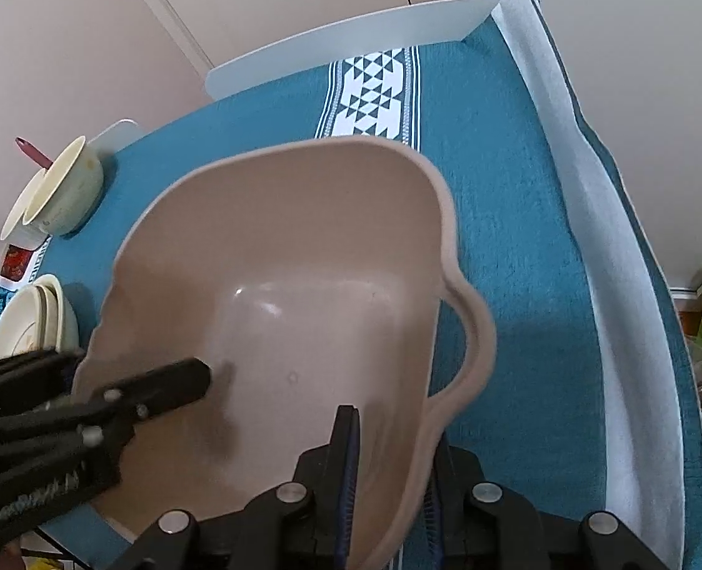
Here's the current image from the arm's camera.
Prompt: Depth to point (59, 242), please. Reply in plain English.
Response: The camera sees point (59, 242) at a depth of 0.372 m.

Prompt: Give the 3D distance separating point (162, 118) and point (497, 134). Reply in plain English.
Response: The Euclidean distance from point (162, 118) to point (497, 134) measures 1.294 m.

Prompt: Judge whether point (162, 118) lies more than 3 m away from the camera. True or false?
Response: false

